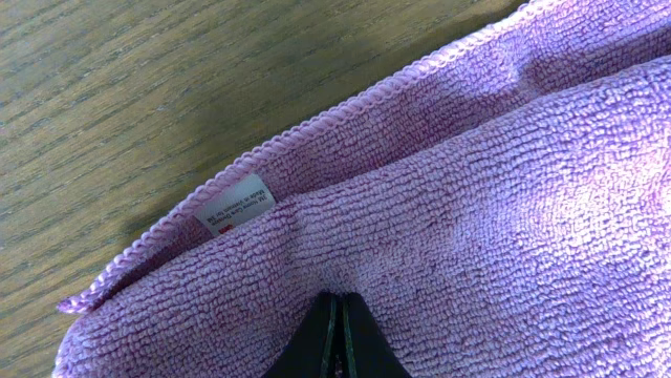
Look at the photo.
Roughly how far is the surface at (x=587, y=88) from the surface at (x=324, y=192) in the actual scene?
approximately 6.9 centimeters
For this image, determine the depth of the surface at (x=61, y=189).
approximately 9.9 centimeters
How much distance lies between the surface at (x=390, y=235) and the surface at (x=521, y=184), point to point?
approximately 3.4 centimeters
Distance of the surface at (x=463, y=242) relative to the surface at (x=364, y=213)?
approximately 2.6 centimeters
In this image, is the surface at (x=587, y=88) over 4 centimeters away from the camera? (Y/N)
Y
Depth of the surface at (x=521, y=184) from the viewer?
approximately 8.2 centimeters
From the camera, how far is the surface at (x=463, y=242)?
approximately 8.6 centimeters
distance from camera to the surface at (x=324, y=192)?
approximately 8.8 centimeters
